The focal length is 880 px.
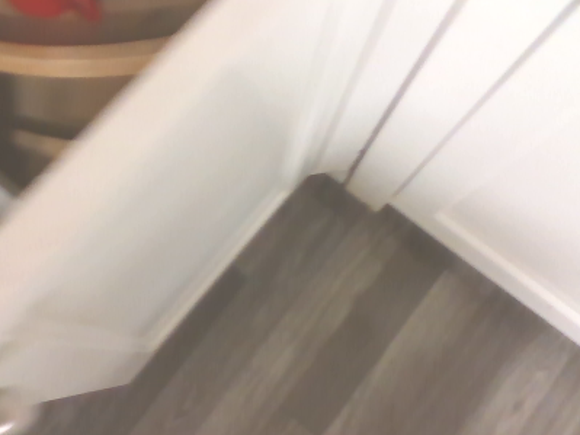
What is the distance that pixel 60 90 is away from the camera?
96.5 centimetres

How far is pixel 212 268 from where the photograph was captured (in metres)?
0.983

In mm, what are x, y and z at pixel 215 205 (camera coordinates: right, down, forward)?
(-55, -9, 651)

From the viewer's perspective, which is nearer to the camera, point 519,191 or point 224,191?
point 224,191

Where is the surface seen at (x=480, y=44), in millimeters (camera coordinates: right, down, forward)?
(132, -120, 621)

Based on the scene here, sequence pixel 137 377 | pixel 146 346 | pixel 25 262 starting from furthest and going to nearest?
pixel 137 377, pixel 146 346, pixel 25 262

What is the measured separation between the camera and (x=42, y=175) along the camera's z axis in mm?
992

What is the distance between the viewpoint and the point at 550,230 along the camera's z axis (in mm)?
841

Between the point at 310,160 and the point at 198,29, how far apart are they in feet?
2.087

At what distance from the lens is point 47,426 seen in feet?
3.537

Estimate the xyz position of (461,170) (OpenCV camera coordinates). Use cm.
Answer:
(16.4, -4.4, 84.9)

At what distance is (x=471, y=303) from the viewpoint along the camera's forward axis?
1137 mm

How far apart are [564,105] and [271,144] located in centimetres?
20.8

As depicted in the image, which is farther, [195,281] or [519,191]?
[195,281]

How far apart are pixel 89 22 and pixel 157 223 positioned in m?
0.282

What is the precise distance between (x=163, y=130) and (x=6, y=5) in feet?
1.422

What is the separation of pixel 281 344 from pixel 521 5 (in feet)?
2.132

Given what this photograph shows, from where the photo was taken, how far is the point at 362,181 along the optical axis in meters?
1.077

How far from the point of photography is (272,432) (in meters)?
1.095

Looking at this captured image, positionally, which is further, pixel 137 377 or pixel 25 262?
pixel 137 377

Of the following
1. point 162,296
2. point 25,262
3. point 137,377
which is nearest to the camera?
point 25,262

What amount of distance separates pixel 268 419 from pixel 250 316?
0.130 m

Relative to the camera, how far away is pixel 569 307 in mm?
1000
